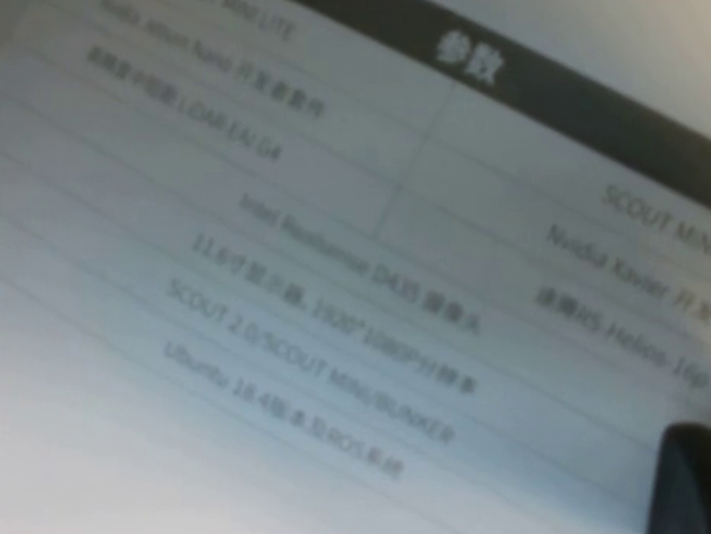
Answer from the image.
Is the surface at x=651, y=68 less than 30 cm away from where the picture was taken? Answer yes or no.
yes
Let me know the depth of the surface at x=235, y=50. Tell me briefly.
Looks like 13.6 cm.
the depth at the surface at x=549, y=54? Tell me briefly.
Somewhere near 13.2 cm.
